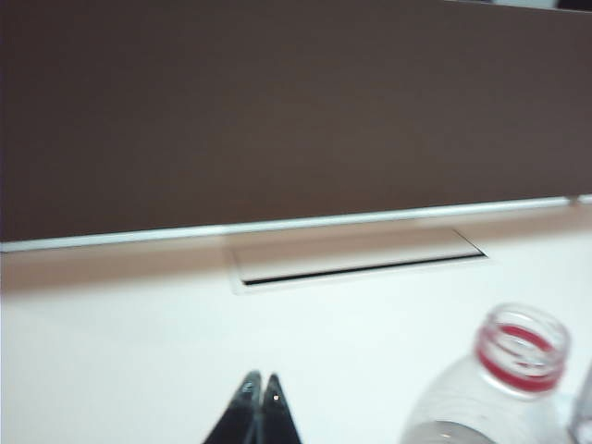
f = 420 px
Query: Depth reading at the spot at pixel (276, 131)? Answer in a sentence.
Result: It's about 570 millimeters away.
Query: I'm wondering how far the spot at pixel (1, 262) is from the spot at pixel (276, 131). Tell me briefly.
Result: Best guess: 396 millimeters.
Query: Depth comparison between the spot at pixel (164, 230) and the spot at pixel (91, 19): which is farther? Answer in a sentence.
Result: The more distant is the spot at pixel (164, 230).
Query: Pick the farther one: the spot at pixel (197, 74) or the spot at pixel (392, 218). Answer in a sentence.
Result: The spot at pixel (392, 218) is further.
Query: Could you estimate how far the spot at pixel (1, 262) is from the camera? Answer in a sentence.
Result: It's about 546 millimeters away.
